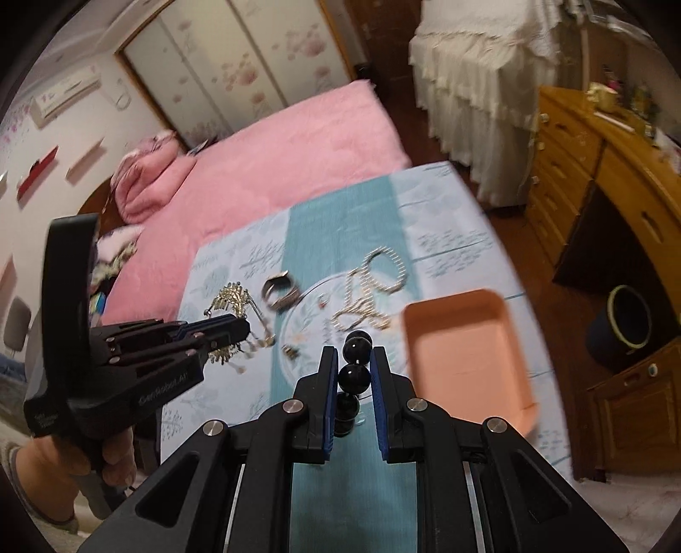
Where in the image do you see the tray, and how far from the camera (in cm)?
[468,353], 28.9 cm

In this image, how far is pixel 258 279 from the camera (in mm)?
474

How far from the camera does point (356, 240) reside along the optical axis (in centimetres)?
44.4

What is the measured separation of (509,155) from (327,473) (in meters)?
1.243

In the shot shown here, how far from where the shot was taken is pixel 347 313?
375 millimetres

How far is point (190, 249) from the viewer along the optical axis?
35.57 inches

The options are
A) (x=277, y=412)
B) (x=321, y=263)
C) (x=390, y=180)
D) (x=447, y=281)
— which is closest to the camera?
(x=277, y=412)

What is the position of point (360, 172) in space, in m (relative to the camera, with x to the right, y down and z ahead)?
(0.028, -0.382, 0.767)

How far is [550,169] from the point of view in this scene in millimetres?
676

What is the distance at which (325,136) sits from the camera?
3.332 ft

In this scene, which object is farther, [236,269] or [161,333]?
[236,269]

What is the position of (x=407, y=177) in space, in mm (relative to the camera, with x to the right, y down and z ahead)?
(113, -237, 493)

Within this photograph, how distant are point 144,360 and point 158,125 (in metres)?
3.314

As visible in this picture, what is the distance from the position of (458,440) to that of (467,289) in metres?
0.302

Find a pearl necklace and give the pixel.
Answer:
(367, 287)

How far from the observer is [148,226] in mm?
1346

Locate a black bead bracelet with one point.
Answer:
(353, 374)

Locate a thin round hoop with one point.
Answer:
(322, 303)

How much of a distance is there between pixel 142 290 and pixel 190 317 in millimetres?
750

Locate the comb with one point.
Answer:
(232, 300)

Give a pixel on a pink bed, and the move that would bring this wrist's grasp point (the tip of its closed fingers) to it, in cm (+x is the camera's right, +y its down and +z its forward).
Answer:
[277, 162], offset (-33.4, -61.8, 90.0)

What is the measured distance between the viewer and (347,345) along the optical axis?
0.133 meters

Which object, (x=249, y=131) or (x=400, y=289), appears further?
(x=249, y=131)
